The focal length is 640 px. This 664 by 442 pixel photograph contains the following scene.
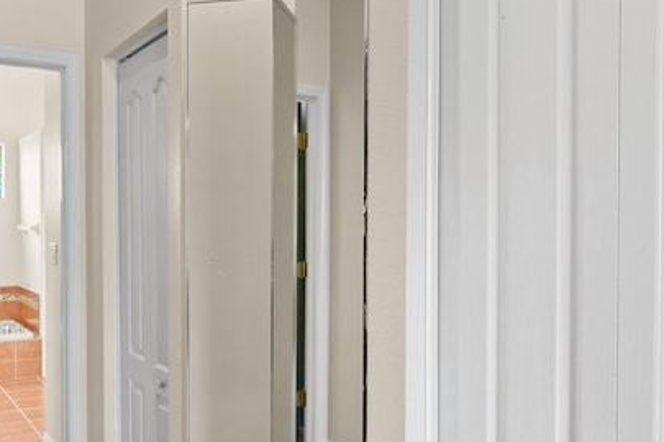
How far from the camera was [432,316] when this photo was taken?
113cm

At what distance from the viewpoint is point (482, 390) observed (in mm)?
1066

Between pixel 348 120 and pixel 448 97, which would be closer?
pixel 448 97

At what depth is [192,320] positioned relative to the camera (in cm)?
216

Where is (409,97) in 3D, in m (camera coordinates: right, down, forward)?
(0.14, -0.22, 1.18)

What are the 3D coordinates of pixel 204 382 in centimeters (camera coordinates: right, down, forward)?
(-44, 55, 214)

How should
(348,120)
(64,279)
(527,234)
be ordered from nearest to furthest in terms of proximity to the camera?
(527,234) < (348,120) < (64,279)

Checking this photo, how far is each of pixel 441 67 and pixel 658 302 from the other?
1.75ft

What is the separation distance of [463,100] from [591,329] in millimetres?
430

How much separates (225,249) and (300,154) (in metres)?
0.65

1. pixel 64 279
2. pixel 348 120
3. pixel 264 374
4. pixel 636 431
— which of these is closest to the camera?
pixel 636 431

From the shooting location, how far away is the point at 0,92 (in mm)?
5659

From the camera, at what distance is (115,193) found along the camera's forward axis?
116 inches

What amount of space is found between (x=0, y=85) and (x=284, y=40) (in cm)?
470

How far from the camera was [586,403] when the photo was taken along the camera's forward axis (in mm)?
906

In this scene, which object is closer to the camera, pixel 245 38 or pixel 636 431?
pixel 636 431

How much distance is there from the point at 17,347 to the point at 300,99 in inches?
212

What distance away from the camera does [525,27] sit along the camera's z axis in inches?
39.5

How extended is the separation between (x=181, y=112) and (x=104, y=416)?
1.54m

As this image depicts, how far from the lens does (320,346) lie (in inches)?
58.8

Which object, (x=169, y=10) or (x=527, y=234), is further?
(x=169, y=10)

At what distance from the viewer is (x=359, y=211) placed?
132cm

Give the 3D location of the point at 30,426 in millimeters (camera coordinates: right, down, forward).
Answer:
(-2223, 1515, 4541)
